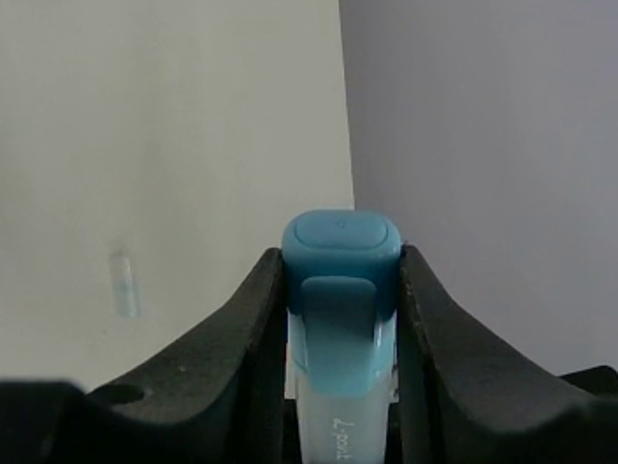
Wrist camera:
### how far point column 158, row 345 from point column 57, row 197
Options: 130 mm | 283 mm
130 mm

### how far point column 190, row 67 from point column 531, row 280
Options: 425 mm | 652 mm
425 mm

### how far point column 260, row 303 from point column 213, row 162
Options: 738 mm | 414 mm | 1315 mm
414 mm

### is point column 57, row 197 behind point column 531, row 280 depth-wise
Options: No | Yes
No

